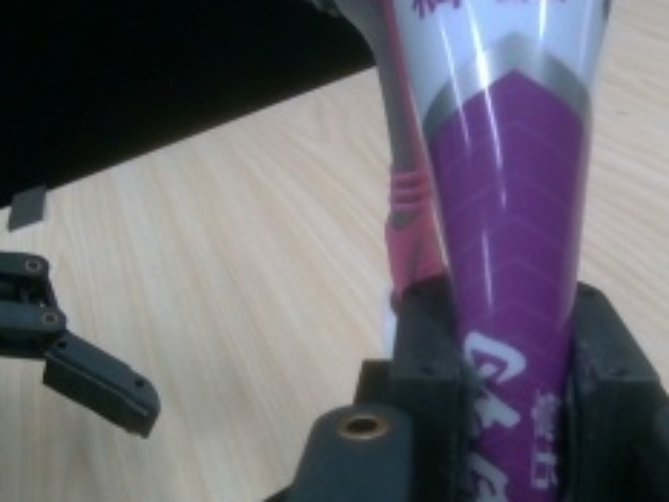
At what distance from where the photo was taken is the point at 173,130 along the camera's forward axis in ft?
1.955

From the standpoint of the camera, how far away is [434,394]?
7.1 cm

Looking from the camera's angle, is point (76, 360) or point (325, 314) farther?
point (325, 314)

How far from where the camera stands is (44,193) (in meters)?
0.445

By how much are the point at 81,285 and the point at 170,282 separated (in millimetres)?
53

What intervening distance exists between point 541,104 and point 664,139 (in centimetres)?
29.8

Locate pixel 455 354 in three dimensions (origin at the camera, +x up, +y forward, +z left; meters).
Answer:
(-0.013, 0.076, -0.015)

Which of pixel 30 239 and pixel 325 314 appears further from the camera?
pixel 30 239

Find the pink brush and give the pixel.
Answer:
(403, 185)

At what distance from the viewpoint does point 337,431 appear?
6.7 centimetres

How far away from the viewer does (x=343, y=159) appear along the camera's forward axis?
387mm

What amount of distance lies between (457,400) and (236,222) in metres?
0.301

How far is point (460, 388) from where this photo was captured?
74 mm

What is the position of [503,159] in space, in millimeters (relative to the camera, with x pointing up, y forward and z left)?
(11, 74, -21)

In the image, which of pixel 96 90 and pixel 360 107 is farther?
pixel 96 90

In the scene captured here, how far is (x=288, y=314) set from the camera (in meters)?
0.292

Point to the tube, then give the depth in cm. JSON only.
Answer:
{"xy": [506, 228], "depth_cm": 7.4}

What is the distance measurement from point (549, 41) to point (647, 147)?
0.289 m

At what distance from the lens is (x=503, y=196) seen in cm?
7.4
